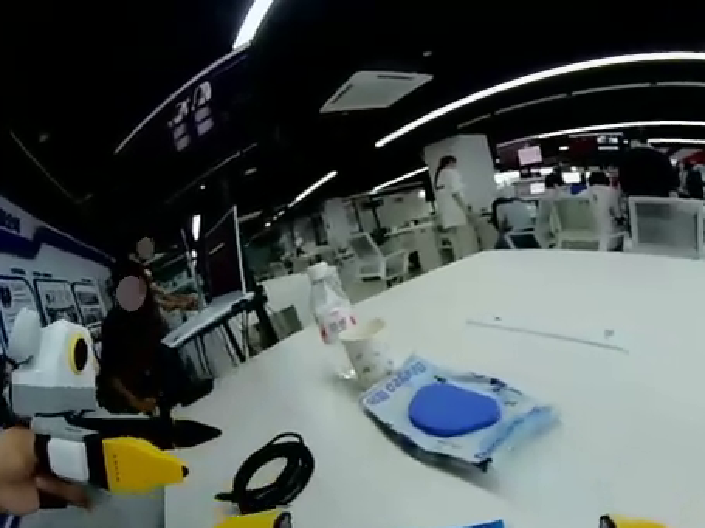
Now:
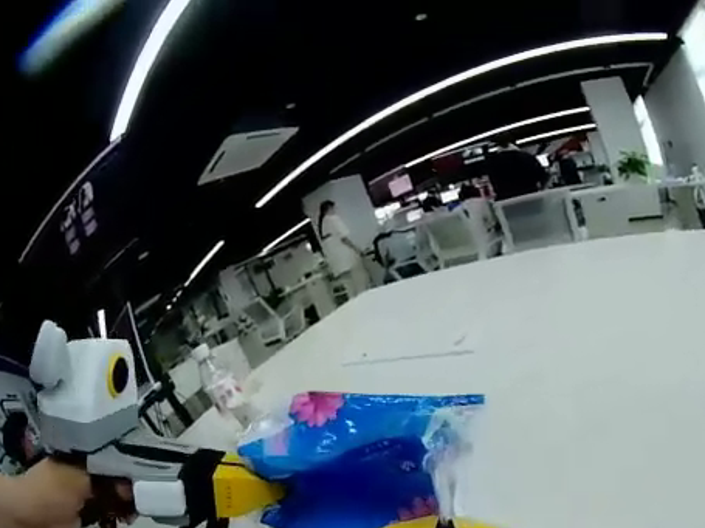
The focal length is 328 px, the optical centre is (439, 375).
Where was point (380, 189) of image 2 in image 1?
[508, 154]
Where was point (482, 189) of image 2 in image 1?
[611, 179]
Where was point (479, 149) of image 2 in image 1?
[614, 138]
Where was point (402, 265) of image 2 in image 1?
[517, 234]
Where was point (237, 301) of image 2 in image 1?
[339, 231]
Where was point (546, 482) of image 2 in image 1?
[699, 520]
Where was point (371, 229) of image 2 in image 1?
[489, 192]
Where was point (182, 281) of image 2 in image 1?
[286, 201]
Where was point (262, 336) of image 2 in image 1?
[361, 270]
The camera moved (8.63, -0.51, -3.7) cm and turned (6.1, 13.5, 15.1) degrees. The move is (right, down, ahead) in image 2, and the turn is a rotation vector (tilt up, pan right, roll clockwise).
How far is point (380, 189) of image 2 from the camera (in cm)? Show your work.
Same point in image 1: (508, 154)
Lens distortion: too large to triangulate
Depth by eye ≈ 330.2 cm
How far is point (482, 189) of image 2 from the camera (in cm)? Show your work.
Same point in image 1: (611, 179)
Lens distortion: too large to triangulate
Depth by eye ≈ 263.4 cm
